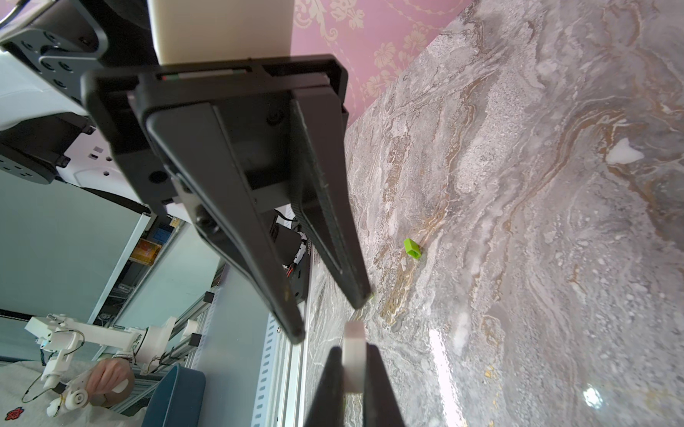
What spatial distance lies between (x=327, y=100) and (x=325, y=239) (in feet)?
0.184

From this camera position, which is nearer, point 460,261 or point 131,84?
point 131,84

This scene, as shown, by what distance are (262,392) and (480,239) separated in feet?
1.267

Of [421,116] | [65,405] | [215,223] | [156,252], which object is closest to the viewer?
[215,223]

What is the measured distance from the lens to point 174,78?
9.8 centimetres

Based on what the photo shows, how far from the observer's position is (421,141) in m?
0.371

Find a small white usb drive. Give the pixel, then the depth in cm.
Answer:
(354,358), 8.2 cm

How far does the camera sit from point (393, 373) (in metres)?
0.255

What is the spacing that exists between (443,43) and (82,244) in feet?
5.334

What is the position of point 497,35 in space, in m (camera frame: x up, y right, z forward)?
(0.223, 0.210, 0.342)

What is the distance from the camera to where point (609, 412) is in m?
0.142

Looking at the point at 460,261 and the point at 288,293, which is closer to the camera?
the point at 288,293

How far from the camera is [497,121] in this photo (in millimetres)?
284

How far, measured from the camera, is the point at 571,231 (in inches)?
7.50

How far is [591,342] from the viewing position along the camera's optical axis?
15.9 centimetres

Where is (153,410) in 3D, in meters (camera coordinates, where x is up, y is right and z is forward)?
(-0.404, -0.414, 0.581)

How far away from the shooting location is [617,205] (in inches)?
6.95

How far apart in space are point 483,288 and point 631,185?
0.402 feet
